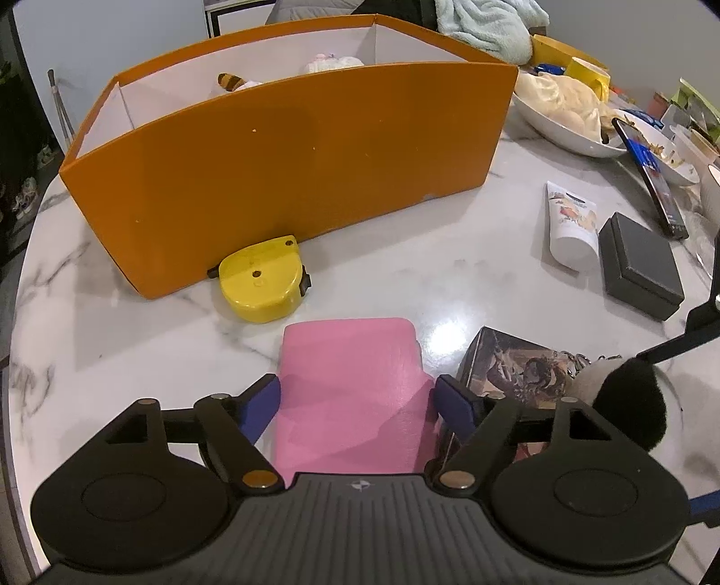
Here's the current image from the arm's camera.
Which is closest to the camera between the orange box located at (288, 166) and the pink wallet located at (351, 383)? pink wallet
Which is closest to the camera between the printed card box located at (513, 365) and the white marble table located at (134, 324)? printed card box
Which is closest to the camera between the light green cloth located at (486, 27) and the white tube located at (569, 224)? white tube
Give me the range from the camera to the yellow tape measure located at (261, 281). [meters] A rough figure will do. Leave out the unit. 0.19
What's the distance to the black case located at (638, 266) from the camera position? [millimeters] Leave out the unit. 189
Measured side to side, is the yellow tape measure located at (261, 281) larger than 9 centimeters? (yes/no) no
